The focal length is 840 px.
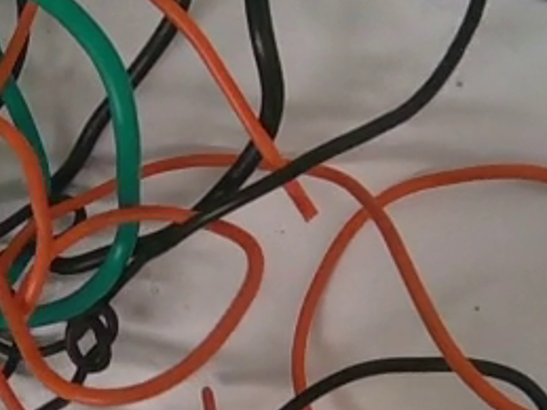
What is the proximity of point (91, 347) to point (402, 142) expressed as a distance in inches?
2.26

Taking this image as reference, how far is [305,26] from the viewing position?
122 mm

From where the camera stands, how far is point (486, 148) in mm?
116

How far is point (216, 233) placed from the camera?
124mm

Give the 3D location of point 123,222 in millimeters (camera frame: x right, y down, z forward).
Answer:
(-20, 2, 110)

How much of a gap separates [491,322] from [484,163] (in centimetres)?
2.1

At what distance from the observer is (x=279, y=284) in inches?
4.91

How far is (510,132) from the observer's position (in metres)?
0.115

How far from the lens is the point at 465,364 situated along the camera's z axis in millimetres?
115

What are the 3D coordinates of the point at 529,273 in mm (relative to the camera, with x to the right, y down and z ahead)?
(33, 9, 115)

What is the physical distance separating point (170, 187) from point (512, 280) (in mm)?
51

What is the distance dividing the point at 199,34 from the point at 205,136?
22 millimetres

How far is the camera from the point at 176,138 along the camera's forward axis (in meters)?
0.128

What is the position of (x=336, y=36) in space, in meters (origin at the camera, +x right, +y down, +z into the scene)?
(0.008, -0.023, 0.121)

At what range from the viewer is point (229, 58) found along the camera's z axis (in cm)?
12.5

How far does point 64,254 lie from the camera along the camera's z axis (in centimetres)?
13.0

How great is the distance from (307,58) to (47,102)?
43 millimetres

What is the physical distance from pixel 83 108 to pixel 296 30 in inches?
1.41
